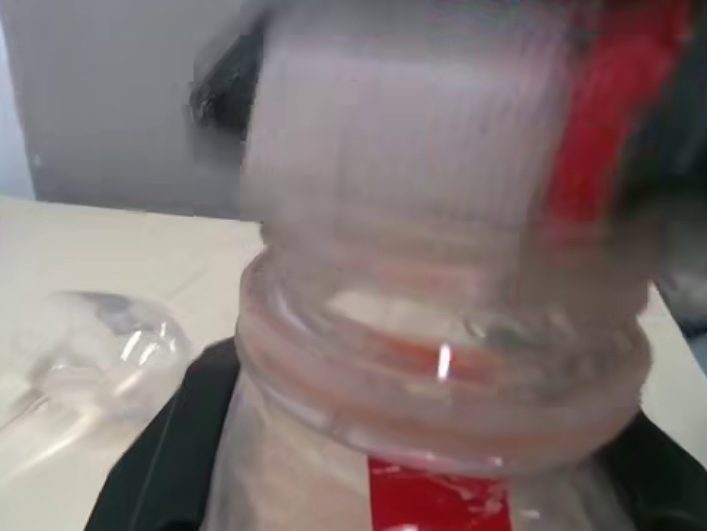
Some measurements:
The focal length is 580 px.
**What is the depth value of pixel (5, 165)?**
73.6cm

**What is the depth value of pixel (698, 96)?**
6.4cm

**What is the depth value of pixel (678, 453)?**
7.0cm

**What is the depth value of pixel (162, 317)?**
30.6cm

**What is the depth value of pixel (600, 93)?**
6.2cm

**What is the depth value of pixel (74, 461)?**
27.4cm

